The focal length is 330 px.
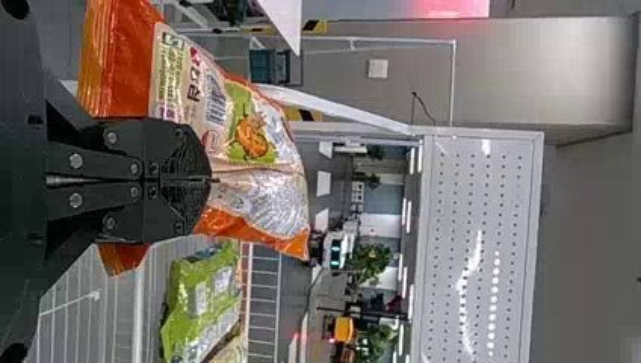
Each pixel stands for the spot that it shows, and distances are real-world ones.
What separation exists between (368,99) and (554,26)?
119.8 cm

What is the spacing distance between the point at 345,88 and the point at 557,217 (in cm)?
203.0

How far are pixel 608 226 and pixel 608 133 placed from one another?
1.943 ft

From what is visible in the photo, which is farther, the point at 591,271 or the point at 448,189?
the point at 591,271

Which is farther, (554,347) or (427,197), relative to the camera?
(554,347)

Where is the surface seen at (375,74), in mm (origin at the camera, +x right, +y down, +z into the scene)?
(366, -702, 2180)

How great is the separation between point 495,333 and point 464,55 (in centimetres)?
194.6

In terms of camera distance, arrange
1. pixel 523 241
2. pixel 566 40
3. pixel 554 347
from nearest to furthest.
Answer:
pixel 523 241 → pixel 566 40 → pixel 554 347

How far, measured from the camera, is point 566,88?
6.472 feet

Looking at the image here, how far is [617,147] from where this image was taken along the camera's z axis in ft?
6.651

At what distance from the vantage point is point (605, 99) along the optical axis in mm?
1937

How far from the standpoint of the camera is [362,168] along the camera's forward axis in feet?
42.444

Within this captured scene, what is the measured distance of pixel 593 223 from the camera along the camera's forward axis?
2215 mm

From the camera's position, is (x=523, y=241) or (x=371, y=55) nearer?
(x=523, y=241)

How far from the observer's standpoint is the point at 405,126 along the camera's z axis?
55.6 centimetres

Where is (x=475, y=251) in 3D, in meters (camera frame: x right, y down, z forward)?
(0.266, 0.123, 0.560)

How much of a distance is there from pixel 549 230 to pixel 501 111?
54.28 inches

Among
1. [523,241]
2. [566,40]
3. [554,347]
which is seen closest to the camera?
[523,241]

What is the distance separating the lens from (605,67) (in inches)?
76.13

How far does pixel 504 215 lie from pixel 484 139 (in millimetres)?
133

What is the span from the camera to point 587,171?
230.8cm

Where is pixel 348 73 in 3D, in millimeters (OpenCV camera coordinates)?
(188, -725, 2220)

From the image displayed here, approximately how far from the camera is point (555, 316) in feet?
8.579
